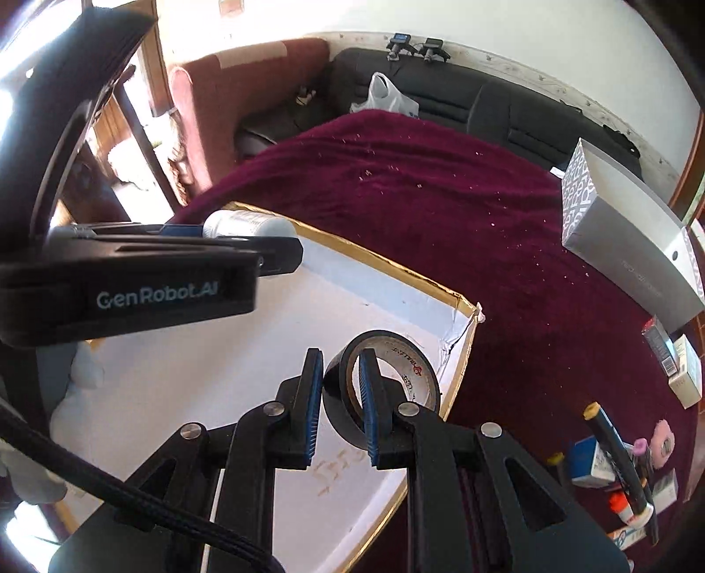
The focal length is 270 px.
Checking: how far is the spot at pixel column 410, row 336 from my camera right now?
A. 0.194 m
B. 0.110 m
A
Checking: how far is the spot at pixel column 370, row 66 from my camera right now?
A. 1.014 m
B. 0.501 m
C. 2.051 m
A
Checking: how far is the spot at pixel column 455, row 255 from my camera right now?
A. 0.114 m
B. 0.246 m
B
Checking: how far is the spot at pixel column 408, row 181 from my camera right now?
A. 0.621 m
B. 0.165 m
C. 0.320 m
C
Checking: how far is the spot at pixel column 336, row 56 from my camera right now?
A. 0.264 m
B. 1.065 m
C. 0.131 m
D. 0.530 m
B
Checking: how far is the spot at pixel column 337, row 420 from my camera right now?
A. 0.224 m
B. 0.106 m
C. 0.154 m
B
